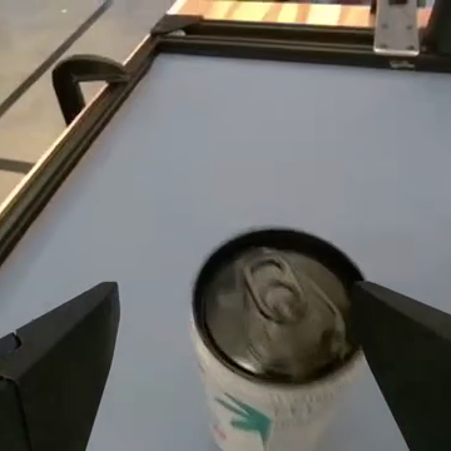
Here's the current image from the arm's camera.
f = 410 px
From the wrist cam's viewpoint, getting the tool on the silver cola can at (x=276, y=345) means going down.
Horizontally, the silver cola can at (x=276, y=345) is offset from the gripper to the right.
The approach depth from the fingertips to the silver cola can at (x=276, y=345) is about 0.2 in.
